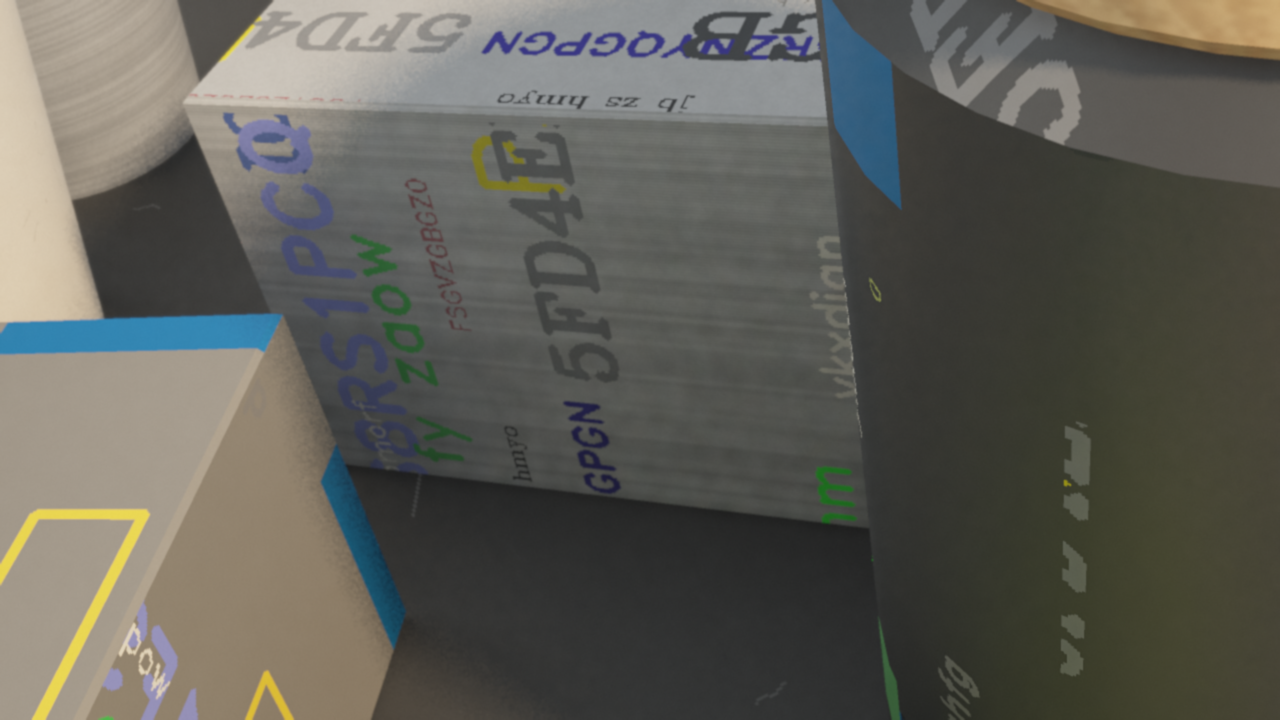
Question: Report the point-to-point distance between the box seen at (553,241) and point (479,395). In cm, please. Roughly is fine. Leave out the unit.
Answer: 4

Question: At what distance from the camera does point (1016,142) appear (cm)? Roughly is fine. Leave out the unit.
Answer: 10

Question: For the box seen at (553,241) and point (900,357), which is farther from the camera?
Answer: box seen at (553,241)

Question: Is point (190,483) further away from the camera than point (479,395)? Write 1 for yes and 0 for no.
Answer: 0

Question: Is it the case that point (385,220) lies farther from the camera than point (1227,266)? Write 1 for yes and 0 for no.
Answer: 1

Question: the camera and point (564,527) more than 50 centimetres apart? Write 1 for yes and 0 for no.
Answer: 0

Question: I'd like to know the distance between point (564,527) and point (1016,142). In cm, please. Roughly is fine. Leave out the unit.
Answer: 17

